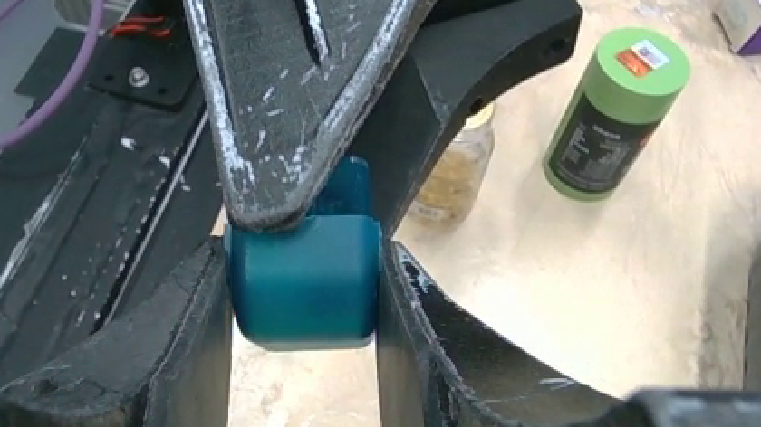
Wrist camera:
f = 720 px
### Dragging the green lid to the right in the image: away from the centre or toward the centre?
away from the centre

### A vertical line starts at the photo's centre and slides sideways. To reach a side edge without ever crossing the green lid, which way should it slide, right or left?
left

